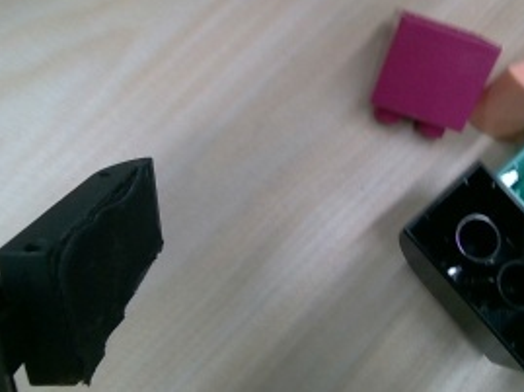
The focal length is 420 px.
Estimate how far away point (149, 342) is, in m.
0.123
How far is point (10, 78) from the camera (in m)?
0.143
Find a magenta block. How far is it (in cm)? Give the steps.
Location: (439, 61)
Endpoints: (384, 61), (478, 97)
Size in the image = sqrt((478 - 384)**2 + (97 - 61)**2) = 101 px
Actual size ~ 3.1 cm
Distance from the camera = focal length * actual size / size in the image = 420 * 3.1 / 101 = 12.9 cm
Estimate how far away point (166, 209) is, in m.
0.135
